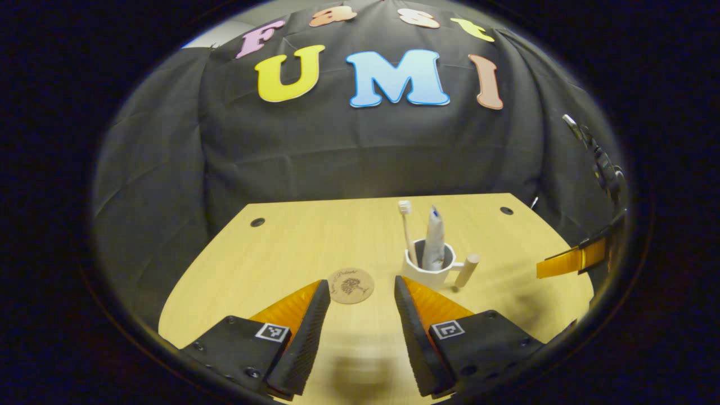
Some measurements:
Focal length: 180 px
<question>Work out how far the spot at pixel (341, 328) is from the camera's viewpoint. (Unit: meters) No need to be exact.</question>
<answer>About 0.24 meters</answer>
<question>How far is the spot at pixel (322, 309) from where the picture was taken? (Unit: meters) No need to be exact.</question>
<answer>About 0.11 meters</answer>
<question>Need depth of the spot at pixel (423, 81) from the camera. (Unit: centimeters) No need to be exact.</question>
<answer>About 56 centimeters</answer>
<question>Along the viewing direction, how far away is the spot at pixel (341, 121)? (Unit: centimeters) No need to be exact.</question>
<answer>About 69 centimeters</answer>
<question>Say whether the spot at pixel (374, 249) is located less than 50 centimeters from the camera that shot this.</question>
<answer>Yes</answer>
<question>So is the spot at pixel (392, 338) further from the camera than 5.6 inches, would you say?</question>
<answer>Yes</answer>
